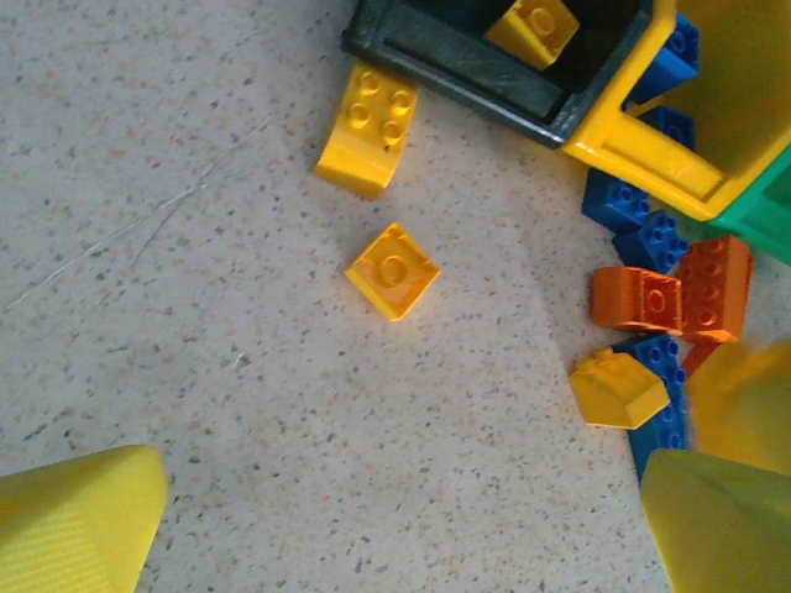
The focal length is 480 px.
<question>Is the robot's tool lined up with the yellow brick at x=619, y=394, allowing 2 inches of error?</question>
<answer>no</answer>
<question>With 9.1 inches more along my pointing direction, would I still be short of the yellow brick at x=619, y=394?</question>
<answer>no</answer>
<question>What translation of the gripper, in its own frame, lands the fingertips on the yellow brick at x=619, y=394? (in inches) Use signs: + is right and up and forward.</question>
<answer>4.3, -3.2, 4.9</answer>
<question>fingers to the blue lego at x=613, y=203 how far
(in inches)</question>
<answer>9.1</answer>
